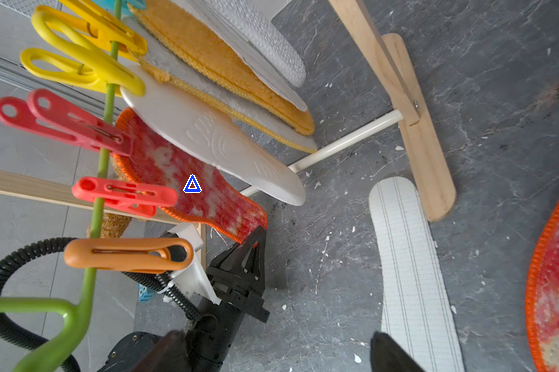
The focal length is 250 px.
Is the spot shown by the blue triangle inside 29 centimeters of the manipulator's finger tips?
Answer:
Yes.
